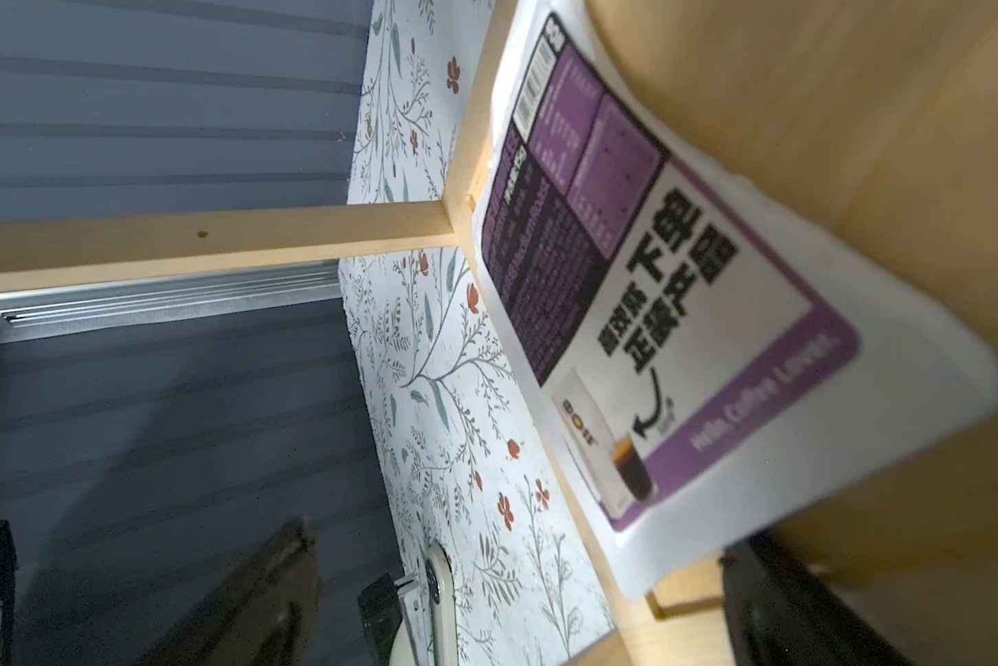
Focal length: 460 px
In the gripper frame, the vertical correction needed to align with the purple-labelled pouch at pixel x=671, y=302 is 4.2 centimetres up.
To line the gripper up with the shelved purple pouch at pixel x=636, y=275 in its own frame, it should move 2.4 centimetres right and 4.3 centimetres up.
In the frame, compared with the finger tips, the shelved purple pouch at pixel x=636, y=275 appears higher.
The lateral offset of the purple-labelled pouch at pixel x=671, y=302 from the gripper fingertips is 2.9 centimetres right.
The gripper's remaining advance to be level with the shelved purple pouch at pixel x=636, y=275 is 2.9 centimetres.
